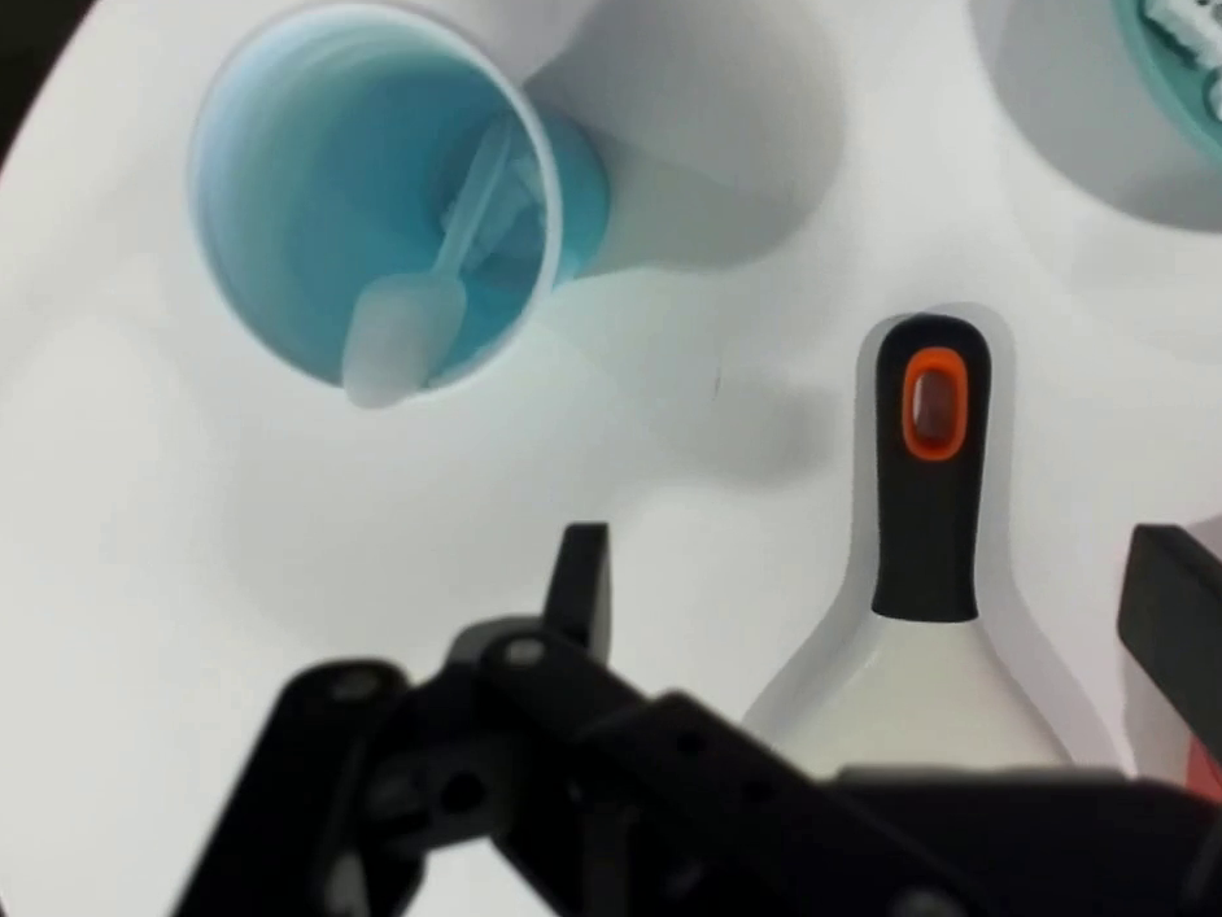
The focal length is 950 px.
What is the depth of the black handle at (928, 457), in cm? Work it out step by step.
Physical size ≈ 10.8 cm
Edges: (919, 620), (937, 315)
Apparent size = √((937 − 919)² + (620 − 315)²) = 306 px
Distance from the camera = focal length × physical size ÷ apparent size = 950 × 10.8 ÷ 306 = 33.5 cm
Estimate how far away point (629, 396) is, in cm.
36.2
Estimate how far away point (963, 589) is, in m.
0.340
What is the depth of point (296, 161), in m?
0.276
